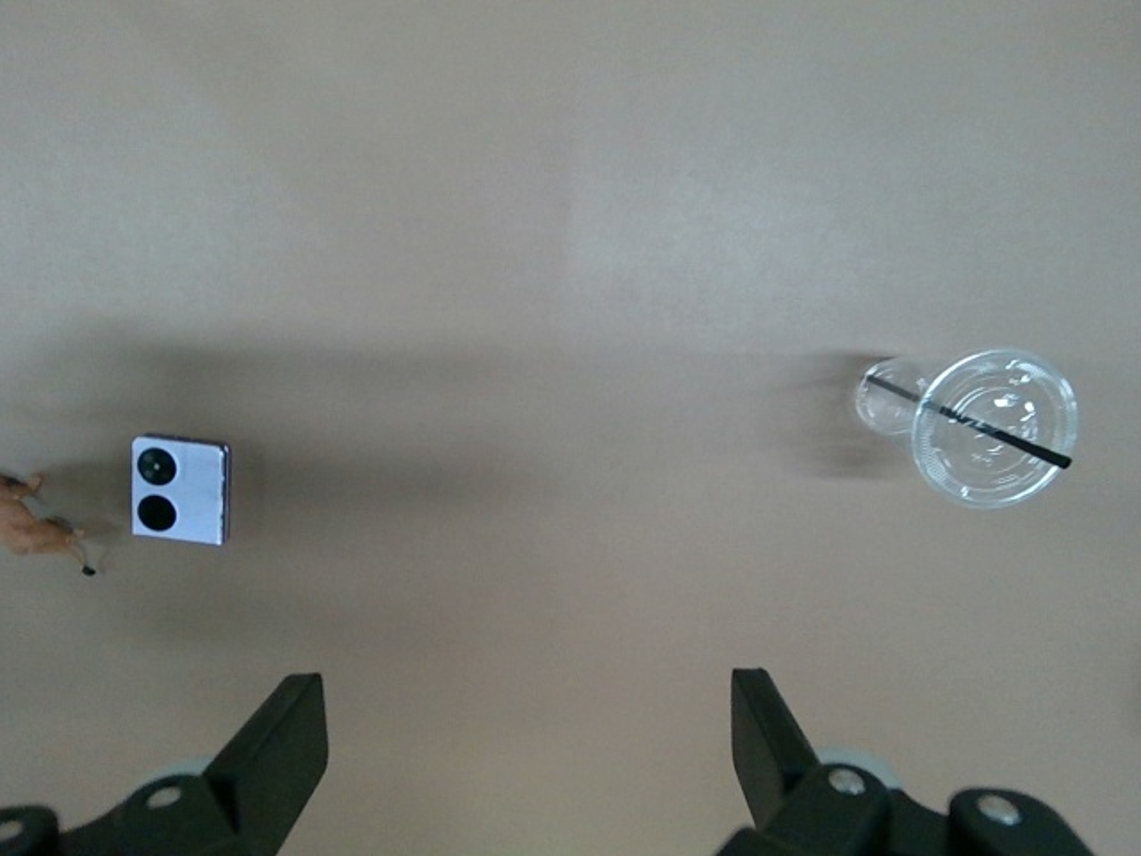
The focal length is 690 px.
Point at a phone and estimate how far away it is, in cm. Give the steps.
Position in the image: (180, 491)
Opposite edges: (180, 439), (180, 541)
Span in pixels = 541 - 439 = 102 px
Actual span: about 8.6 cm
Distance = focal length * actual span / span in pixels = 690 * 8.6 / 102 = 58.2 cm
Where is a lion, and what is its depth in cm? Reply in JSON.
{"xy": [25, 518], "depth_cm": 54.3}
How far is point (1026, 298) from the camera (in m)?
0.529
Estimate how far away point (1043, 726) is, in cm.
60.1
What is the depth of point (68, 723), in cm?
62.2
